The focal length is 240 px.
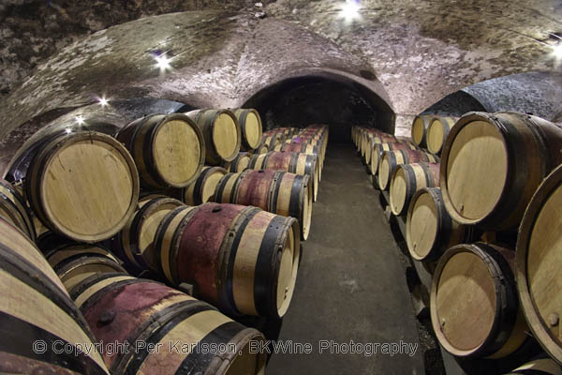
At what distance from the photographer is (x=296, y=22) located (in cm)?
456

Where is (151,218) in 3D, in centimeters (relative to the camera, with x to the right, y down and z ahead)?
(-119, 29, 221)

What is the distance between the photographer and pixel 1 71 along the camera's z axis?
262cm

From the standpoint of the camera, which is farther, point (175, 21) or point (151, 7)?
point (175, 21)

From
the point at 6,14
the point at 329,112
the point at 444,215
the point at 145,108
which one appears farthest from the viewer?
the point at 329,112

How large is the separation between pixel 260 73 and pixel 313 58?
1674 millimetres

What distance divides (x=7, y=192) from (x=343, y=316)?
270 cm

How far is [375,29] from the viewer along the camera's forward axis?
15.9 feet

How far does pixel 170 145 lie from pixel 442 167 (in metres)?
2.52

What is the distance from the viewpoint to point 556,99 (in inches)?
302

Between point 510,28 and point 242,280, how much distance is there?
20.6 ft

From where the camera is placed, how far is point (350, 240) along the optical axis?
3.47 metres

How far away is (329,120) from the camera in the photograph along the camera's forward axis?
14.0 m

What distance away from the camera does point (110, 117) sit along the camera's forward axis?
9219mm

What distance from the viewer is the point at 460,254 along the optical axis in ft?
5.13

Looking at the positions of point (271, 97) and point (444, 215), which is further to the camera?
point (271, 97)

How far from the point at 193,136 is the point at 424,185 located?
9.05ft

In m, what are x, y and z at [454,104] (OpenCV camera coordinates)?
(7.48, -3.57, 10.42)

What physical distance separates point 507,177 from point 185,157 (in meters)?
2.70

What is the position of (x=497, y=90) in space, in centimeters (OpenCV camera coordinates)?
(784, -351, 875)

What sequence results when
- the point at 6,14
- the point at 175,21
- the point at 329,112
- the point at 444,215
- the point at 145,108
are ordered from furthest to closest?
the point at 329,112
the point at 145,108
the point at 175,21
the point at 6,14
the point at 444,215

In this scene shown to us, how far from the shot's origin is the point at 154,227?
221 cm

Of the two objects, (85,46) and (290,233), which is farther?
(85,46)
